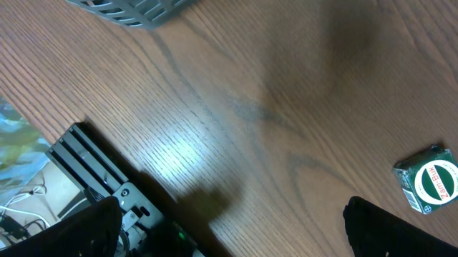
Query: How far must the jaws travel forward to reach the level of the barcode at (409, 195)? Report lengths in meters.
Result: About 0.159 m along the axis.
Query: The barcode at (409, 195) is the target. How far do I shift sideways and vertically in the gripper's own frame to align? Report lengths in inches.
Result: The gripper should go 9.1 in right and 5.4 in down.
